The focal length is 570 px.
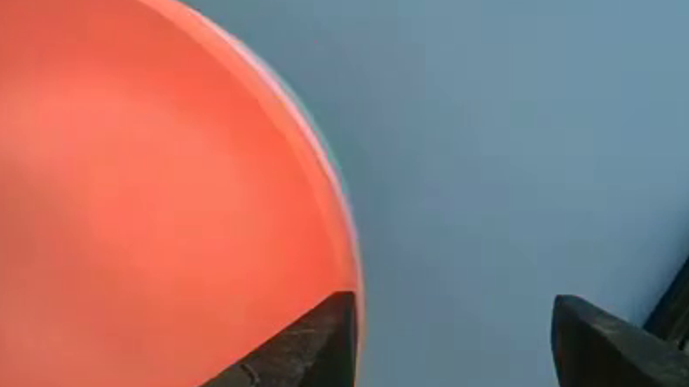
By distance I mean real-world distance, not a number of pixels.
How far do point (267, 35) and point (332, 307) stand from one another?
0.16m

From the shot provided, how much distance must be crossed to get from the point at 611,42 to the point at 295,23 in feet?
0.44

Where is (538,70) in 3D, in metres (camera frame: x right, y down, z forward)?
(0.083, -0.053, 0.238)

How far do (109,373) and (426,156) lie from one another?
14.3cm

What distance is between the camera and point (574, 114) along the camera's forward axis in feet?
0.79

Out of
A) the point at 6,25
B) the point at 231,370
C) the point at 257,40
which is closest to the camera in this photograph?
the point at 231,370

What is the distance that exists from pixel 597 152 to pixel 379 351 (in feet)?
0.43

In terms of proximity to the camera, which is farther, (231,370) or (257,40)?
(257,40)

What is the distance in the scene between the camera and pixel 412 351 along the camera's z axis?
250 millimetres

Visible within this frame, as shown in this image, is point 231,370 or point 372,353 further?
point 372,353

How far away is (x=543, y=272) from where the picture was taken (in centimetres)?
24.9

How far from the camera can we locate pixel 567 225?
9.75 inches

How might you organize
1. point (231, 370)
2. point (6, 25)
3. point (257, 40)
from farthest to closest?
point (257, 40)
point (6, 25)
point (231, 370)

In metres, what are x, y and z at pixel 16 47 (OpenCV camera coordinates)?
(-0.073, -0.033, 0.137)

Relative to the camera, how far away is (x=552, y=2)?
0.771 feet

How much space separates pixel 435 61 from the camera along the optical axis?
0.772 ft

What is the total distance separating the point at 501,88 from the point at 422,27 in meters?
0.04

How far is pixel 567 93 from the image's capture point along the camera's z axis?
24.0 centimetres

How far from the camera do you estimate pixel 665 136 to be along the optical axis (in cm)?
24.5

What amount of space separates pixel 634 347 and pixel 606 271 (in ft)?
0.64

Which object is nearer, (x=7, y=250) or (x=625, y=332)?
(x=625, y=332)

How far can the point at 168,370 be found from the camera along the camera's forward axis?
156 millimetres

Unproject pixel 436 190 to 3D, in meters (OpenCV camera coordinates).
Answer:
(0.040, -0.001, 0.242)
